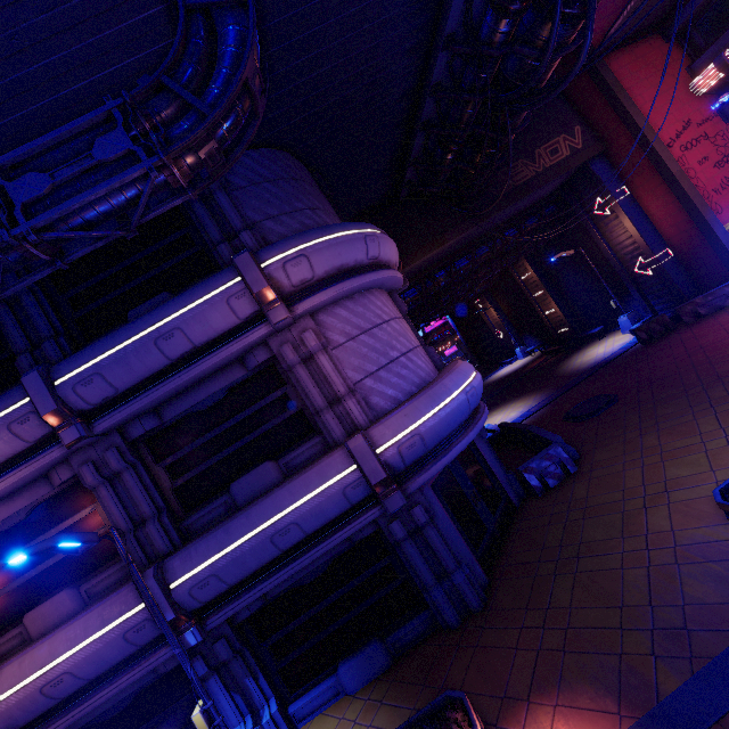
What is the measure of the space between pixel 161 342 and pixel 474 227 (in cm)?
1508

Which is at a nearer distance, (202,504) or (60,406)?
(60,406)

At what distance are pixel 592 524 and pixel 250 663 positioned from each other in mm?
8293

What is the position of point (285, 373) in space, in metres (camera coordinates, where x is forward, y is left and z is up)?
(8.84, 1.92, -0.21)

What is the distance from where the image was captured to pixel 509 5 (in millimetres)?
8883

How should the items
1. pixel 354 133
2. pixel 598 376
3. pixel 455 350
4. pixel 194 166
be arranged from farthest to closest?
1. pixel 455 350
2. pixel 598 376
3. pixel 354 133
4. pixel 194 166

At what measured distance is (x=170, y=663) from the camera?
7.84 meters

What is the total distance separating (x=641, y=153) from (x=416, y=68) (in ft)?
43.2

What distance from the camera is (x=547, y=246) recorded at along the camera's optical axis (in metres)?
25.6

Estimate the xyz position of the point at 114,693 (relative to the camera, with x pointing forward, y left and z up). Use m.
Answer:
(7.18, 4.92, -6.47)

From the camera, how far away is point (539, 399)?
19719 mm

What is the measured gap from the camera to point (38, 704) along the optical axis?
686cm

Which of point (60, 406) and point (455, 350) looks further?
point (455, 350)

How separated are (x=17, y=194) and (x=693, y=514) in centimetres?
1282

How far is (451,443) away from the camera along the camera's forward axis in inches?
340

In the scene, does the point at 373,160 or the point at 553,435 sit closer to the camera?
the point at 553,435

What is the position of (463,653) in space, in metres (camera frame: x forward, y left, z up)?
(7.25, -1.96, -5.74)

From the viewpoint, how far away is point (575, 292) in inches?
1009

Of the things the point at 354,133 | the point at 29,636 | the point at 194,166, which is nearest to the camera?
the point at 194,166

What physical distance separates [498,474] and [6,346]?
13260mm

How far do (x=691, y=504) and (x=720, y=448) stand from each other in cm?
203

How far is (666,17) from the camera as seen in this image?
16.6m

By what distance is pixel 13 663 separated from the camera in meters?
7.00
